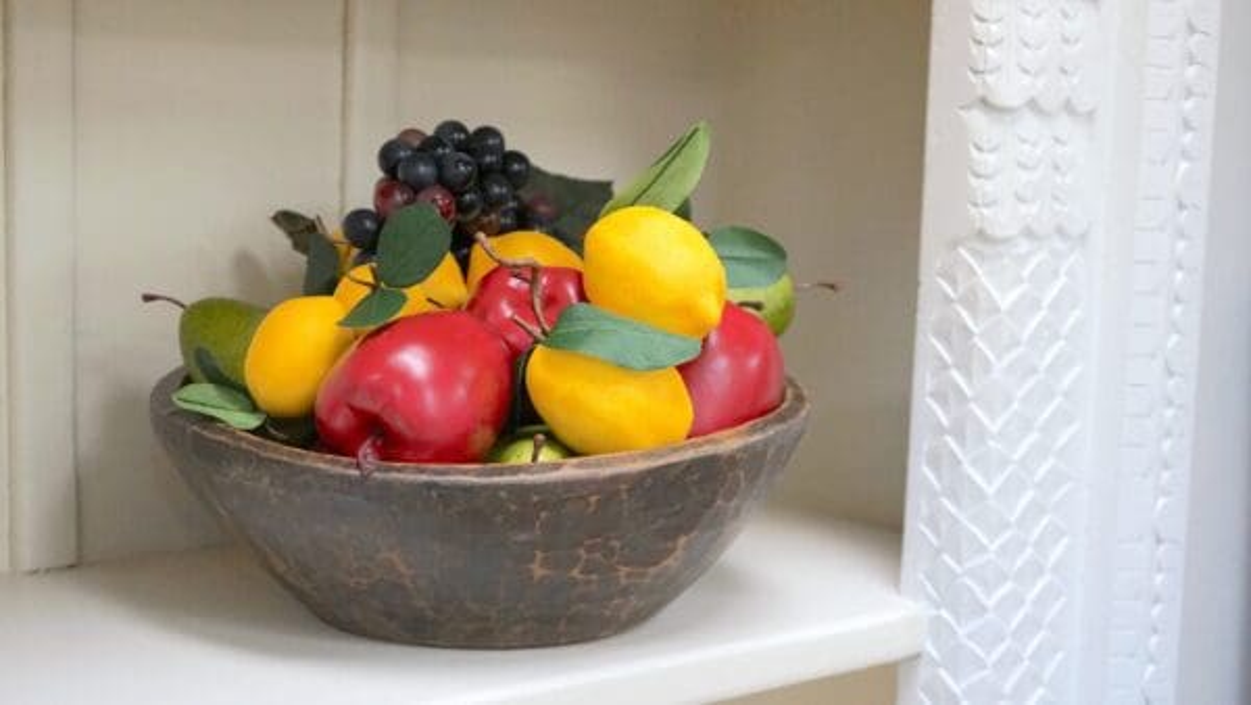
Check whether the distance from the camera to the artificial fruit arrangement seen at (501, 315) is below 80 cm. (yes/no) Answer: no
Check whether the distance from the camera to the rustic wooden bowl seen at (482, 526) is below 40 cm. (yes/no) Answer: no
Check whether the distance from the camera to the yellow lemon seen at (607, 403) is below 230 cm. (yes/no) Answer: yes
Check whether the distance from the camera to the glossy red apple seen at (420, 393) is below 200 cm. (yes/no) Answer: yes
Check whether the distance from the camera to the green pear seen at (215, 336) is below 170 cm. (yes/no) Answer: yes
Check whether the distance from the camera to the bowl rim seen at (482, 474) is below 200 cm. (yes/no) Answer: yes
